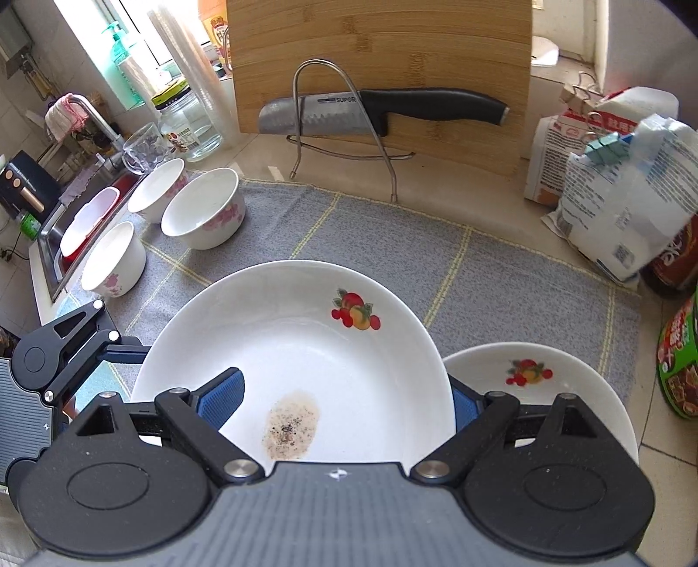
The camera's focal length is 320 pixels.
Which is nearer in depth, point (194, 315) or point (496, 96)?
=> point (194, 315)
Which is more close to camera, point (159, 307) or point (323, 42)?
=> point (323, 42)
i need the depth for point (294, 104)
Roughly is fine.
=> 30 centimetres
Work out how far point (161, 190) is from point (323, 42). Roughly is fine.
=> 35 centimetres
